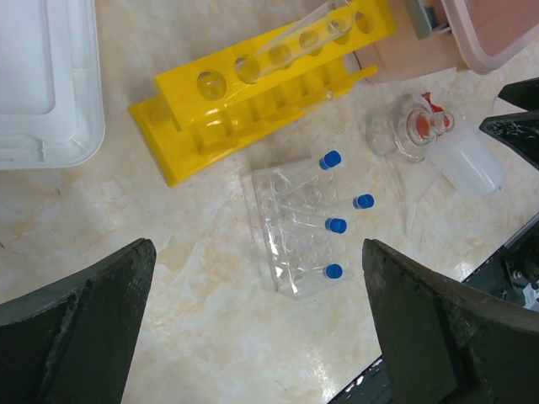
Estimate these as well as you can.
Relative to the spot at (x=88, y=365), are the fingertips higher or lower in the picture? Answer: higher
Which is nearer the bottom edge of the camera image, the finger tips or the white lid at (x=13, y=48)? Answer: the finger tips
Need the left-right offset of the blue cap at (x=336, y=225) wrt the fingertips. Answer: right by 3 in
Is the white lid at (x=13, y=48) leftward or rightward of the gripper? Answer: left
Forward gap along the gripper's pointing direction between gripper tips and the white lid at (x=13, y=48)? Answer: 7 in
